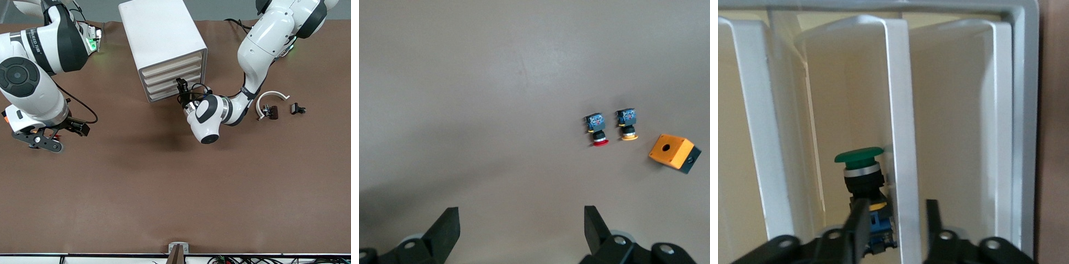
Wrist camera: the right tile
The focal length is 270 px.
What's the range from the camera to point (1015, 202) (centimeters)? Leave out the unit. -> 17.2
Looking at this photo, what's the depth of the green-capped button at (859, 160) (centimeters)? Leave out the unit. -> 21.4
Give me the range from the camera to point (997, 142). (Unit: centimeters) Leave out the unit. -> 16.7
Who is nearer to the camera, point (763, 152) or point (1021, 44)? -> point (763, 152)
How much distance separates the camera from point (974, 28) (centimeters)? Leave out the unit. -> 15.9
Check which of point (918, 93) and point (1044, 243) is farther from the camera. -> point (918, 93)
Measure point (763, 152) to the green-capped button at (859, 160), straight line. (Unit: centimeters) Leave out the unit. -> 9.4
